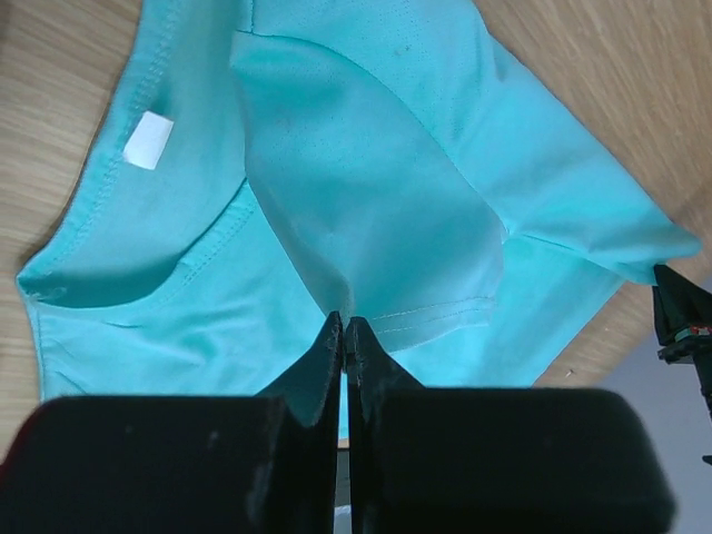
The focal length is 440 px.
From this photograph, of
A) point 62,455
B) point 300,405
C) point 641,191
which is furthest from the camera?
point 641,191

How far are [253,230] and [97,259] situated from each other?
3.06 inches

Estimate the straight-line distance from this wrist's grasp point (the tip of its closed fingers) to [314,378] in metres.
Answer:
0.059

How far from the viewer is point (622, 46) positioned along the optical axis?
0.299 meters

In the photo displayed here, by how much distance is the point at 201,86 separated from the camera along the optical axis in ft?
0.625

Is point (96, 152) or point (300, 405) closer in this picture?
point (300, 405)

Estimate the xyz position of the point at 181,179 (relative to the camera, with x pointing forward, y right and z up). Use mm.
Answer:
(210, -85, 43)

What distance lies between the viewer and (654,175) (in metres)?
0.425

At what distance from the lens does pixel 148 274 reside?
0.228 metres

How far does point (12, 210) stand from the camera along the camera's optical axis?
18.5cm

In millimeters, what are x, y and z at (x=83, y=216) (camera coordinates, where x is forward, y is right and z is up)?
(196, -124, 24)

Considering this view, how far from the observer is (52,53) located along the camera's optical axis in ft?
0.529

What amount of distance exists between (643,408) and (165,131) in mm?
863

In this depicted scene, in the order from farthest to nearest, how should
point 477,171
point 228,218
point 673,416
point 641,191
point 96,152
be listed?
point 673,416 → point 641,191 → point 477,171 → point 228,218 → point 96,152

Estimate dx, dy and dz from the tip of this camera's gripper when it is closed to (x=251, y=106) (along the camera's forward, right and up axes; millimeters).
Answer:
(42, -43, 90)

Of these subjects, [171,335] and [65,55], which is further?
[171,335]

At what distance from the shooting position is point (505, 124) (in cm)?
28.7

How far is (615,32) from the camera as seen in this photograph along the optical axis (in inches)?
11.39

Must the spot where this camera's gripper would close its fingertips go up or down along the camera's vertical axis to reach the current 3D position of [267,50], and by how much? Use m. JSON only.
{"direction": "up", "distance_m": 0.115}

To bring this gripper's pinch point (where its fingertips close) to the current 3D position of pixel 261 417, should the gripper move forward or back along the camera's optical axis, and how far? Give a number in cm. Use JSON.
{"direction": "back", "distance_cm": 11.6}

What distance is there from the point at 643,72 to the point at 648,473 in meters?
0.390

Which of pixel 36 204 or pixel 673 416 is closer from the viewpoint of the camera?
pixel 36 204

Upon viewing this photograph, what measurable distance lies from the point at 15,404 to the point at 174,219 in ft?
0.467

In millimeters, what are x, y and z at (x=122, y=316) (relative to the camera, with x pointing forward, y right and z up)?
(231, -125, -25)

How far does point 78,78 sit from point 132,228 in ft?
0.227

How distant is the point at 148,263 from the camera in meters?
0.225

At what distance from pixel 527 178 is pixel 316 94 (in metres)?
0.196
